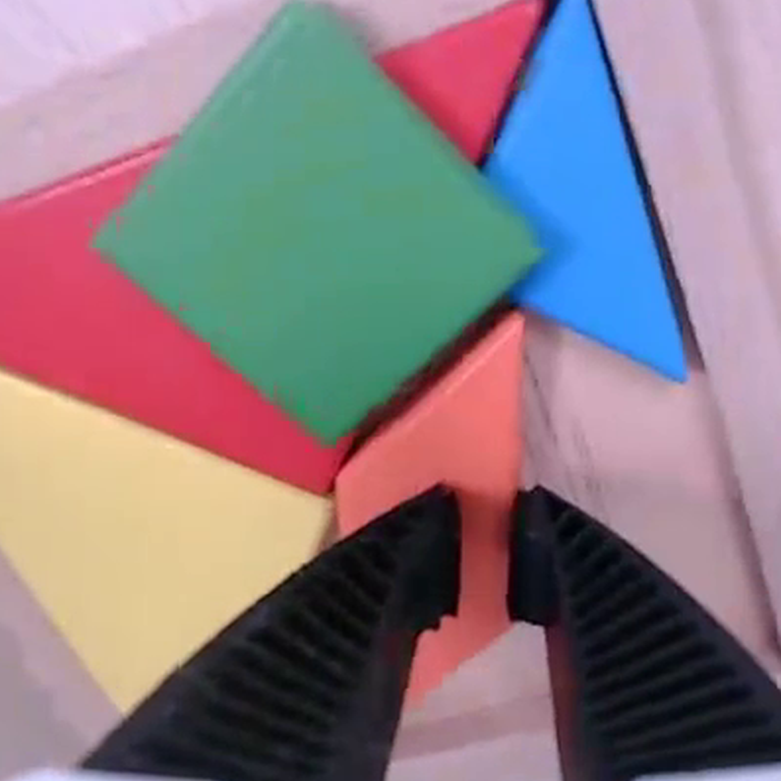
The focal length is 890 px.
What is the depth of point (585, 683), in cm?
9.2
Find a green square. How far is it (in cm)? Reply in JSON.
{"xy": [313, 246], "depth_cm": 10.5}
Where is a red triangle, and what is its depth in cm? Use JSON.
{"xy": [56, 317], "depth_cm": 11.6}
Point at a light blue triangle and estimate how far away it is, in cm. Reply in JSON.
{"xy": [585, 229], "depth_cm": 10.8}
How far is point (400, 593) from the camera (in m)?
0.11
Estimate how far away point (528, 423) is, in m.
0.12
